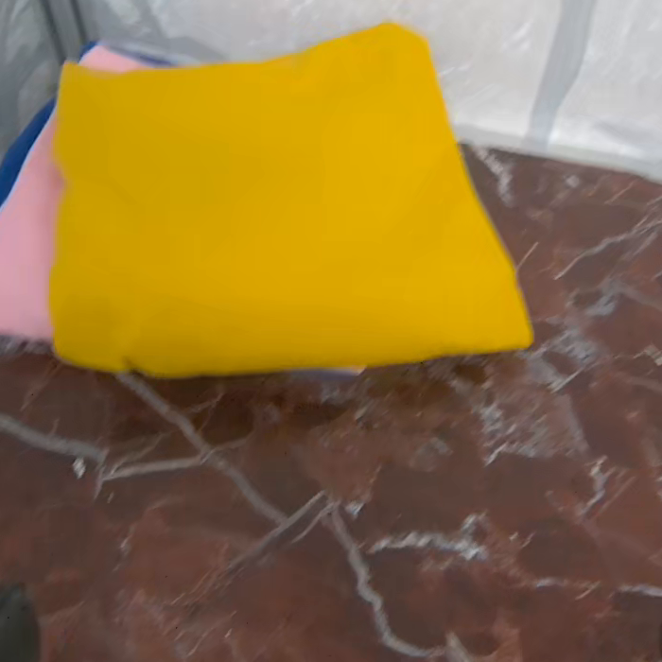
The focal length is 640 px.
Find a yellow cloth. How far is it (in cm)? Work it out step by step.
Position in the image: (272, 231)
Edge pixels: (58, 235), (470, 184)
Size in pixels = sqrt((470 - 58)**2 + (235 - 184)**2) = 415 px
Physical size ~ 23.0 cm
Distance = focal length * physical size / size in pixels = 640 * 23.0 / 415 = 35.5 cm
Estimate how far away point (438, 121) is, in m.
0.404
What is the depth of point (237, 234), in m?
0.324
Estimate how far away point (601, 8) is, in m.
0.448
